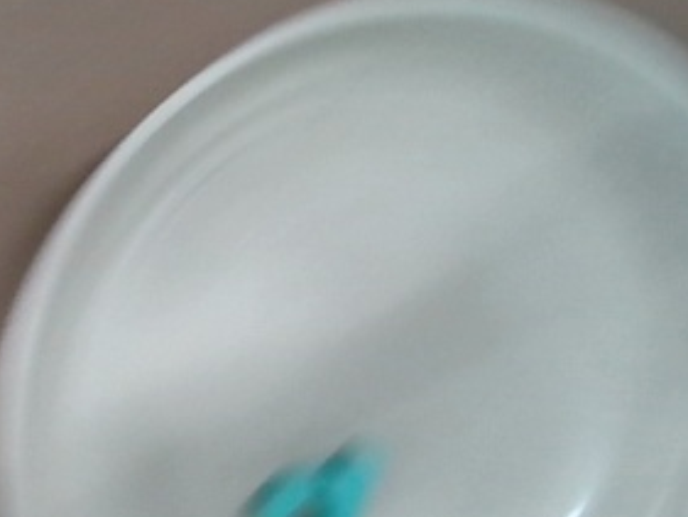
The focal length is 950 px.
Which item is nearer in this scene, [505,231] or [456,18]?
[456,18]

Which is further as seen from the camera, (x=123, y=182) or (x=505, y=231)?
(x=505, y=231)

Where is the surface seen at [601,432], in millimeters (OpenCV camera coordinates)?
(65, 45, 255)

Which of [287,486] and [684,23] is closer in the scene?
[287,486]

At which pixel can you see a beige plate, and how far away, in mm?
(415,211), 232 mm

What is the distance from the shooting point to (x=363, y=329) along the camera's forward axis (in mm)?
231

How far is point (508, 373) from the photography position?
24.5 cm

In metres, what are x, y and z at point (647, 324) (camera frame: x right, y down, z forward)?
(0.075, 0.017, 0.255)

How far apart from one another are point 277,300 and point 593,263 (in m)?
0.081

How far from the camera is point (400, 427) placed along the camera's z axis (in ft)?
0.777

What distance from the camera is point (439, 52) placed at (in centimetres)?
22.1

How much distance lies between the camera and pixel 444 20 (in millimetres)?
215

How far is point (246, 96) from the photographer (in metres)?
0.206

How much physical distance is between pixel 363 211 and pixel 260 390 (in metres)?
0.048

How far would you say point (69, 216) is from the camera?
189mm

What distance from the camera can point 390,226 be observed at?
0.754 feet

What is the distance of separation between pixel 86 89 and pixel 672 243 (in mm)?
147

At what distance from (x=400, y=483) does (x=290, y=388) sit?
0.128 ft
